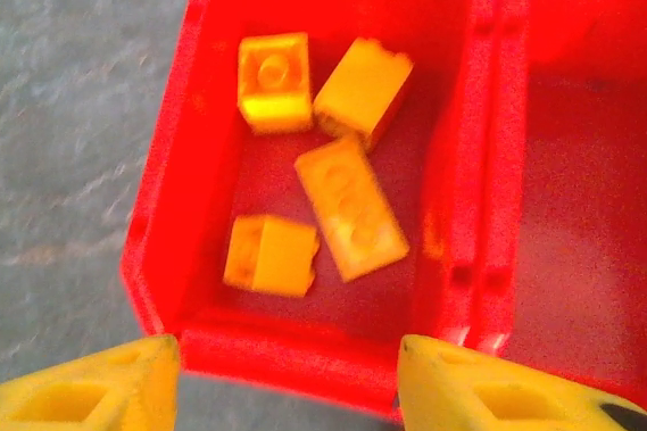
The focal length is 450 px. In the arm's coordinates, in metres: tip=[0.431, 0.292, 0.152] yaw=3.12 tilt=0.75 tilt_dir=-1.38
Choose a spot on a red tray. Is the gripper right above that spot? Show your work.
Red tray: at (324, 346)
Going straight down, the gripper lands at: (338, 334)
Offset right in the picture: about -0.005 m
Offset up in the picture: about -0.004 m
Picture right, in the arm's axes = (cos(yaw), sin(yaw)) = (cos(3.12), sin(3.12)) = (-1.000, 0.022)
Picture up, in the arm's axes = (-sin(yaw), cos(yaw)) = (-0.022, -1.000)
Move = offset right * picture right + offset up * picture up = -0.005 * (-1.000, 0.022) + (-0.004) * (-0.022, -1.000) = (0.005, 0.004) m
Goal = tip + move = (0.431, 0.292) + (0.005, 0.004) = (0.436, 0.296) m
Length of the move = sqrt(0.005^2 + 0.004^2) = 0.006 m
Lined up (within 0.02 m)? 0.006 < 0.02, so yes
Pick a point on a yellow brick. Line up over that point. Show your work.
Yellow brick: at (365, 238)
Going straight down, the gripper lands at: (338, 334)
Offset right in the picture: about 0.014 m
Offset up in the picture: about 0.042 m
Picture right, in the arm's axes = (cos(yaw), sin(yaw)) = (cos(3.12), sin(3.12)) = (-1.000, 0.022)
Picture up, in the arm's axes = (-sin(yaw), cos(yaw)) = (-0.022, -1.000)
Move = offset right * picture right + offset up * picture up = 0.014 * (-1.000, 0.022) + 0.042 * (-0.022, -1.000) = (-0.015, -0.042) m
Goal = tip + move = (0.431, 0.292) + (-0.015, -0.042) = (0.416, 0.250) m
Length of the move = sqrt((-0.015)^2 + (-0.042)^2) = 0.045 m
Already lined up (within 0.02 m)? 0.045 >= 0.02, so no
